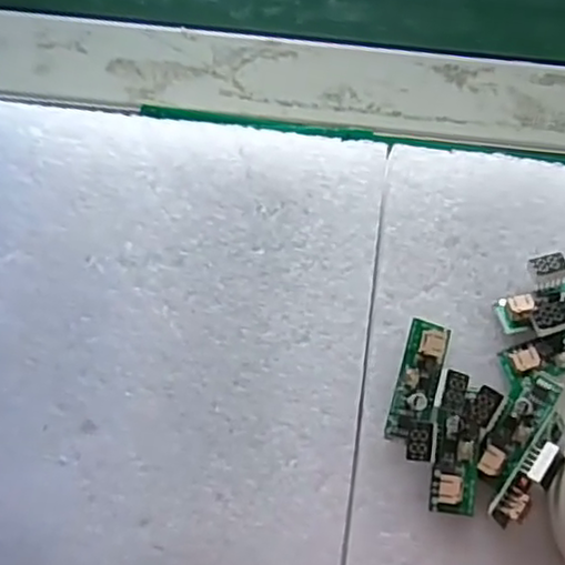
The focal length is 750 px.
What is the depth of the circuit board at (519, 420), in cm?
23.4
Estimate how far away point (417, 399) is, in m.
0.23
